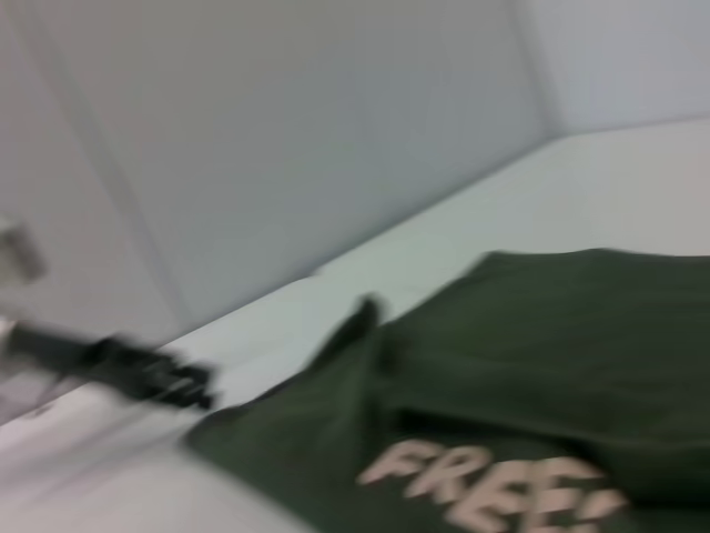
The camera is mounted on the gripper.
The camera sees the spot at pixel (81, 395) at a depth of 30 inches.
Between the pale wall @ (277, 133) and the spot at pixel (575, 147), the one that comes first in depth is the pale wall @ (277, 133).
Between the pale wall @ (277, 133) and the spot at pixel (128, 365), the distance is 17 inches.
